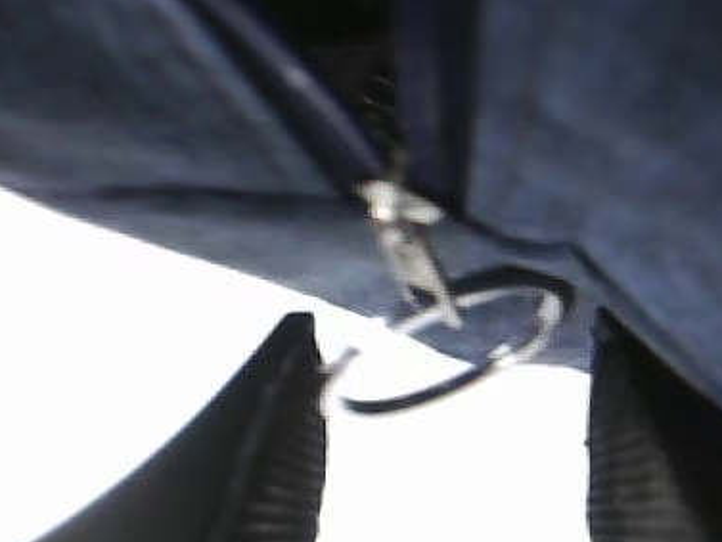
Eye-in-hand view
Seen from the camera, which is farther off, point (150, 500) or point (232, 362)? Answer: point (232, 362)
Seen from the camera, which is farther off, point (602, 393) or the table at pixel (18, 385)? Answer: table at pixel (18, 385)
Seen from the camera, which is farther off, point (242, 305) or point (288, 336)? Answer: point (242, 305)
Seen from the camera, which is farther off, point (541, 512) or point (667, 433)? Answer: point (541, 512)
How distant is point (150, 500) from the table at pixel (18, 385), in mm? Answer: 167
